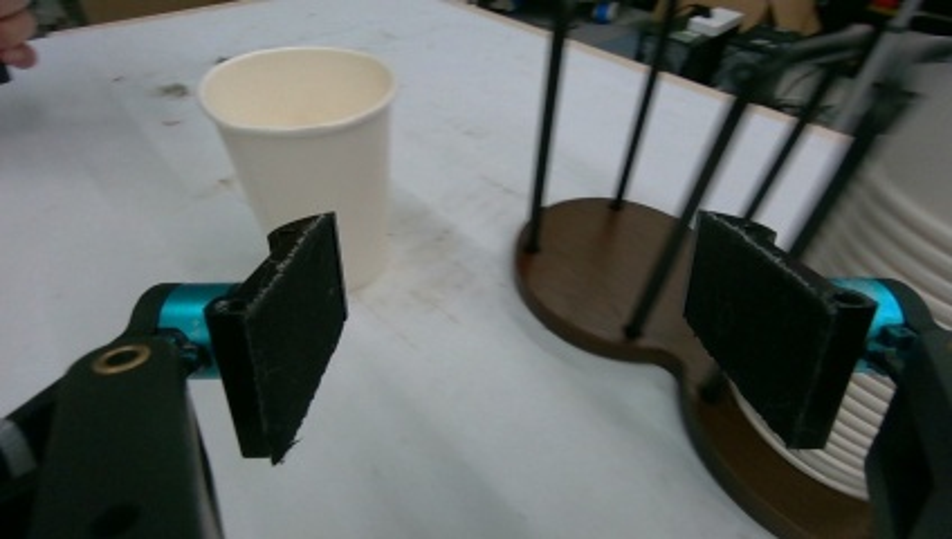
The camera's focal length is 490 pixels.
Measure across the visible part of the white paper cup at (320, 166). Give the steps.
Actual size ≈ 6.0 cm
Opposite edges: (232, 162), (387, 170)
Size in the image = sqrt((387 - 232)^2 + (170 - 162)^2) = 155 px
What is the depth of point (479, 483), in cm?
16.8
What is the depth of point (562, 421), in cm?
18.7
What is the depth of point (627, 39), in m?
2.522
